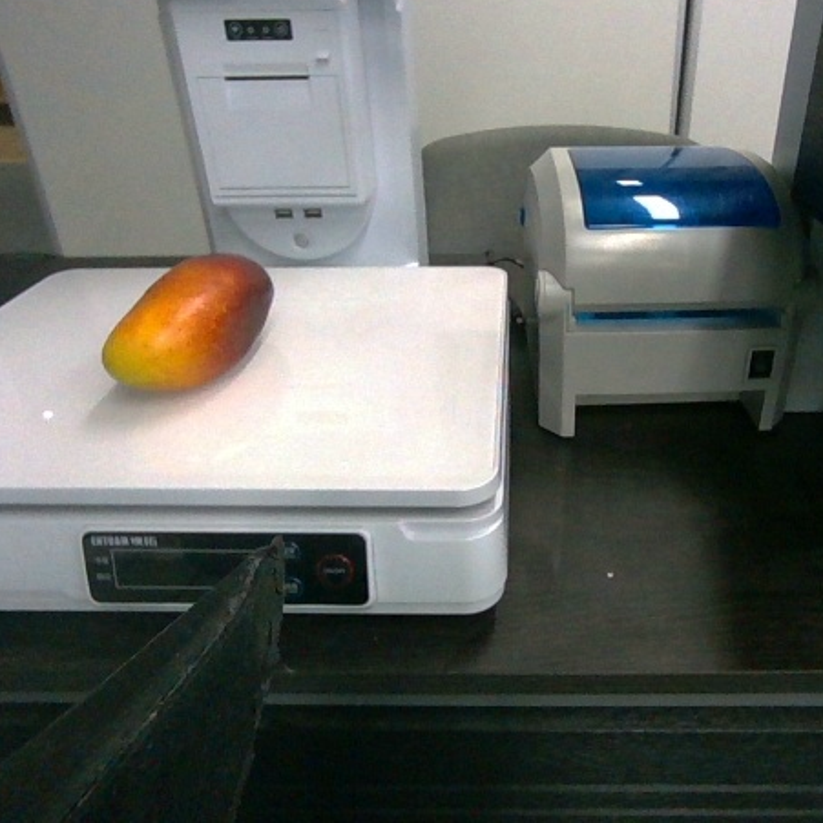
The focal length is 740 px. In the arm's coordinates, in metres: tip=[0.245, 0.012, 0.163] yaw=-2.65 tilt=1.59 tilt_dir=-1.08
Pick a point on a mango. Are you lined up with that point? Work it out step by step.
Mango: at (190, 323)
Going straight down, the gripper lands: below the picture
Gap right in the picture ≈ -0.175 m
Gap up in the picture ≈ 0.272 m
Picture right, in the arm's axes = (cos(yaw), sin(yaw)) = (cos(-2.65), sin(-2.65)) = (-0.882, -0.472)
Picture up, in the arm's axes = (-sin(yaw), cos(yaw)) = (0.472, -0.882)
Move = gap right × picture right + gap up × picture up = -0.175 × (-0.882, -0.472) + 0.272 × (0.472, -0.882) = (0.283, -0.157) m
Goal = tip + move = (0.245, 0.012) + (0.283, -0.157) = (0.528, -0.145) m
Distance to move = √(0.283² + (-0.157)²) = 0.324 m
Lined up (within 0.02 m)? 0.324 ≥ 0.02, so no
